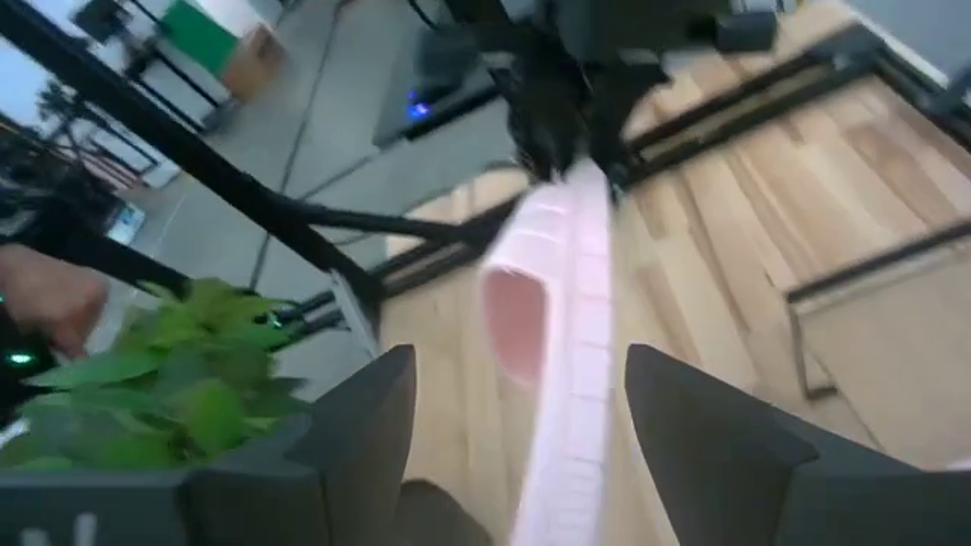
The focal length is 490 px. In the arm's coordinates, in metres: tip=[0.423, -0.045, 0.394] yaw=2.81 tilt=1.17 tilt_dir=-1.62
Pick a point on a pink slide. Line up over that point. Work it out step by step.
Pink slide: at (554, 317)
Spot straight below the gripper: below the picture
Offset right in the picture ≈ -0.023 m
Offset up in the picture ≈ 0.067 m
Picture right, in the arm's axes = (cos(yaw), sin(yaw)) = (cos(2.81), sin(2.81)) = (-0.946, 0.326)
Picture up, in the arm's axes = (-sin(yaw), cos(yaw)) = (-0.326, -0.946)
Move = offset right × picture right + offset up × picture up = -0.023 × (-0.946, 0.326) + 0.067 × (-0.326, -0.946) = (0.000, -0.071) m
Goal = tip + move = (0.423, -0.045) + (0.000, -0.071) = (0.423, -0.116) m
Distance to move = √(0.000² + (-0.071)²) = 0.071 m
Lined up to begin with (within 0.02 m)? 0.071 ≥ 0.02, so no
